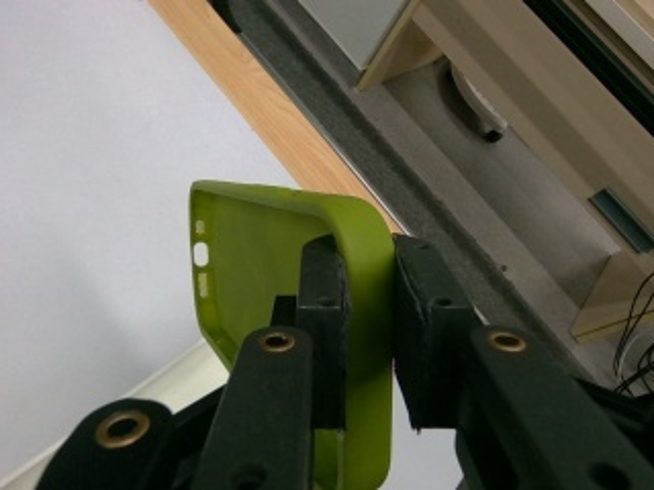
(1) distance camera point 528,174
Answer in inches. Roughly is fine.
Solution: 75in
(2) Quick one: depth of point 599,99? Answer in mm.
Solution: 1173mm
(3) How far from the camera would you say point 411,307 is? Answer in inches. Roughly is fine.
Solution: 3in
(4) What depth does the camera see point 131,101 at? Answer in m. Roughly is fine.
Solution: 0.44m
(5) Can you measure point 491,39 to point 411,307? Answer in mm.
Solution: 1426mm
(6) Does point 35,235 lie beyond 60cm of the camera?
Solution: no
